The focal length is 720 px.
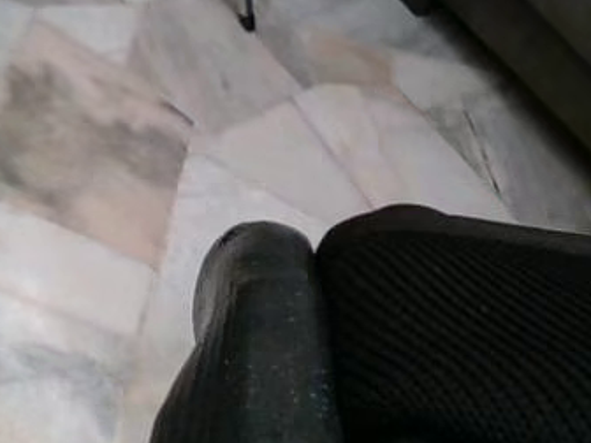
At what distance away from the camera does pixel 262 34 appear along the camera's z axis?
1301 millimetres

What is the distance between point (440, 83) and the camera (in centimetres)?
138.3

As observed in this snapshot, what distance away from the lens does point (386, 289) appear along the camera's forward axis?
2.81 inches

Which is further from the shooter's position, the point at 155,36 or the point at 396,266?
the point at 155,36

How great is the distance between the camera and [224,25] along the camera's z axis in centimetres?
128.3

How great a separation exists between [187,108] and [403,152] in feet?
1.25

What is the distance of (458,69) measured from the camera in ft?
4.69

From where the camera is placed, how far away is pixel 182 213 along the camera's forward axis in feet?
3.32

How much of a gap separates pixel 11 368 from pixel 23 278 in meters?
0.12

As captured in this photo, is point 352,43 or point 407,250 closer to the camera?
point 407,250

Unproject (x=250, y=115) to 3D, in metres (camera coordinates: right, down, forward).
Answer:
(-0.075, -0.175, 1.169)

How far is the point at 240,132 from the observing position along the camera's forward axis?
1.14 metres

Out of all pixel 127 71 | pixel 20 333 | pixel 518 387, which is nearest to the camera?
pixel 518 387

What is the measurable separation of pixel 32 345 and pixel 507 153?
2.951ft

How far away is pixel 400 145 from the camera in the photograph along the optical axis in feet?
4.08

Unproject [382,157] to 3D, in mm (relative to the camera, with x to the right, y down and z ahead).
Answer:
(147, -109, 1211)

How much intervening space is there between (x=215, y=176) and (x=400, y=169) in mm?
329

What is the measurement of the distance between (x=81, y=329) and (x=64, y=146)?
0.949 feet

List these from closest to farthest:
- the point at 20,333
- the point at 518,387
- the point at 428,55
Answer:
the point at 518,387, the point at 20,333, the point at 428,55

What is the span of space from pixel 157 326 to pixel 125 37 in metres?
0.54

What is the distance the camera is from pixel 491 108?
1389mm

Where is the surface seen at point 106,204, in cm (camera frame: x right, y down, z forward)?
(-26.4, -2.3, 98.2)

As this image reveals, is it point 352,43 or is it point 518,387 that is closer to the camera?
point 518,387
